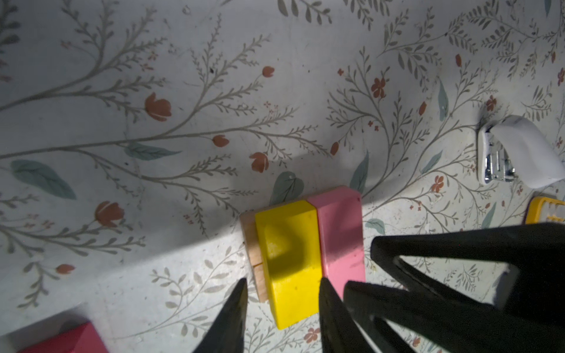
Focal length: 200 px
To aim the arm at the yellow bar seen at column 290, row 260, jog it 0.2 inches right and 0.2 inches up.
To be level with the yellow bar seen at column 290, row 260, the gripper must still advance 0.5 inches.
